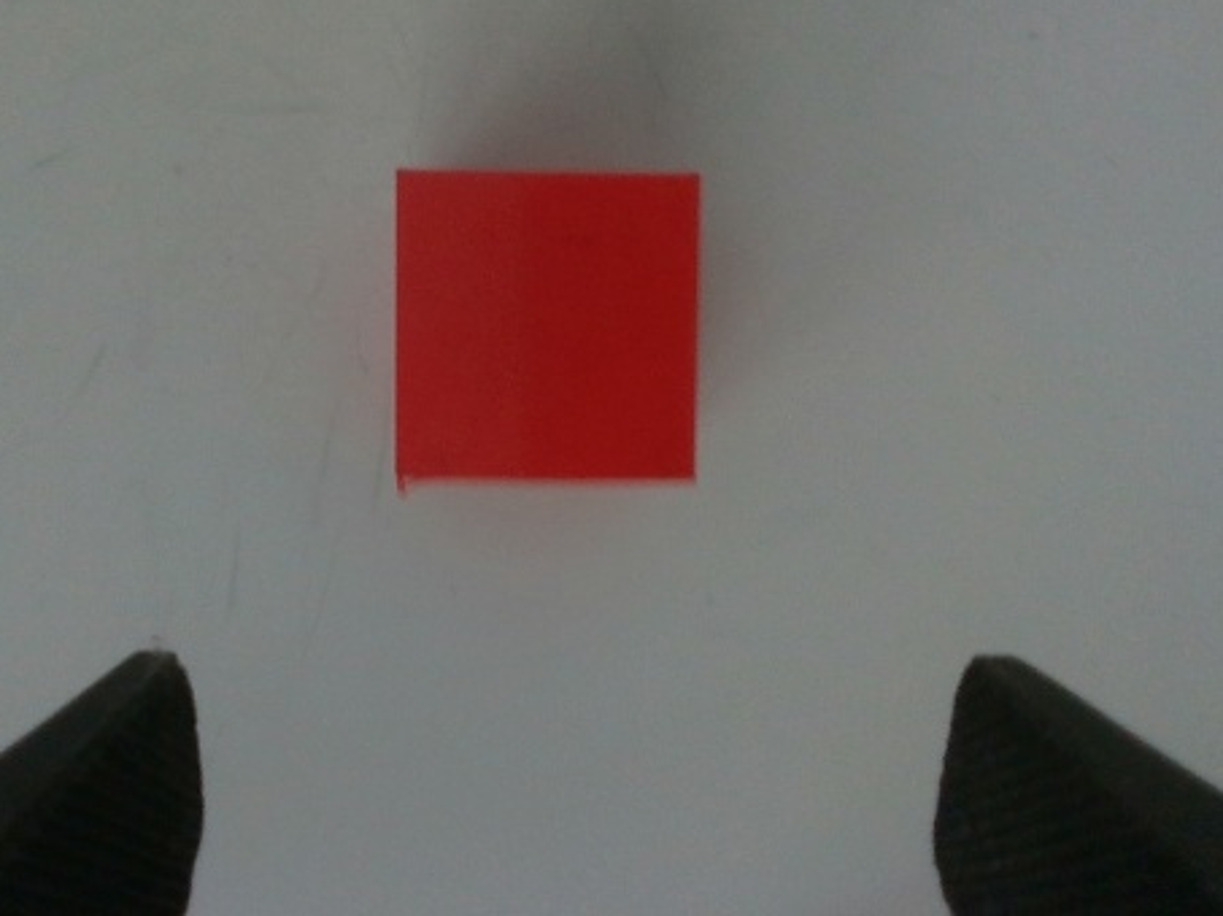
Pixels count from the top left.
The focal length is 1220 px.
object width the red cube at (544,328) - 1.9 inches
